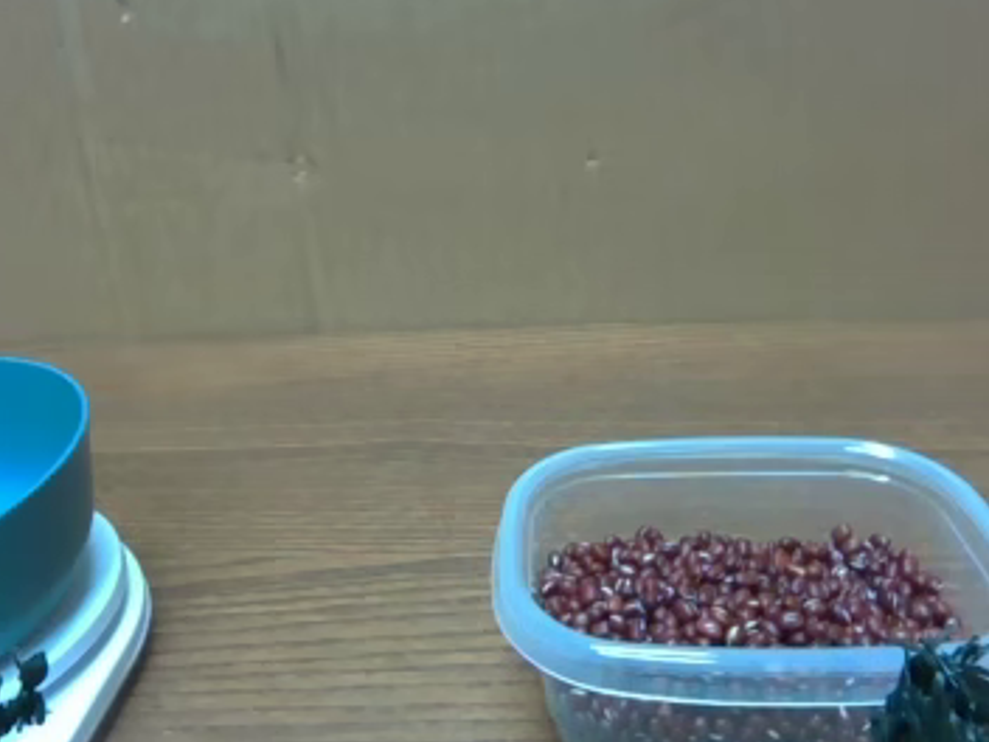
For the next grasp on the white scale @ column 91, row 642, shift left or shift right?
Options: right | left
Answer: left
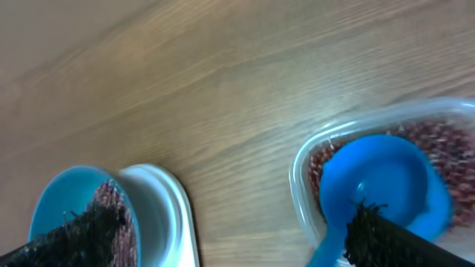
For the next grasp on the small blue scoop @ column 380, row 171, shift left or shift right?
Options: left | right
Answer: right
